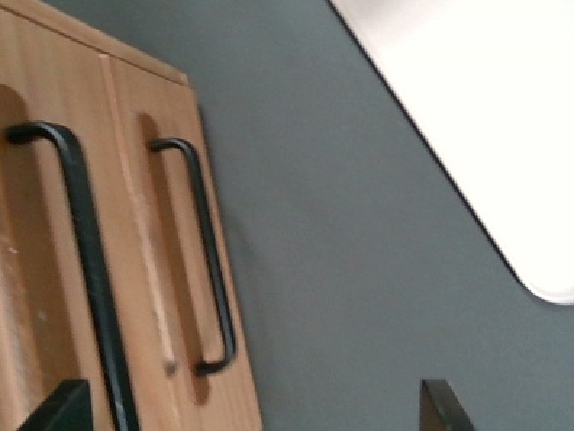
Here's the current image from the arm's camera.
**Question:** how far is it the surface at (34,308) to the surface at (529,335)
**Answer:** about 391 mm

**Question:** I'd like the distance from the camera to the surface at (65,343).
**Answer:** about 262 mm

**Question:** what is distance of the surface at (537,179) to the camera
**Answer:** about 456 mm

**Question:** From where this photo was taken, how far away is the surface at (34,308)?
**Answer:** about 246 mm

**Question:** How far off is the surface at (455,279) from whoever took this picture?
**Answer:** about 480 mm

**Question:** What distance is the surface at (566,227) from the camera at?
**Answer:** about 454 mm

**Question:** What's the as-the-crow-flies distance from the surface at (566,227) to the surface at (513,118)?
**Answer:** about 98 mm

